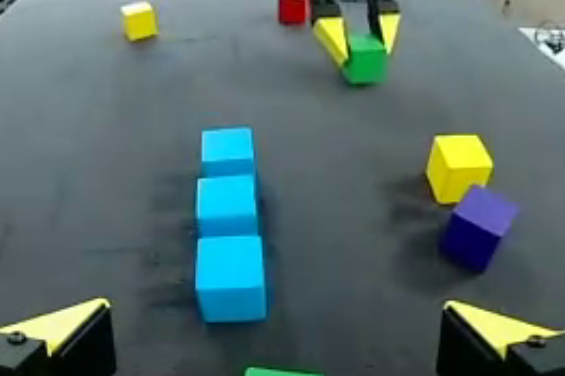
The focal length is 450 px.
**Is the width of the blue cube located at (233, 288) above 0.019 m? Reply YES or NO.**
YES

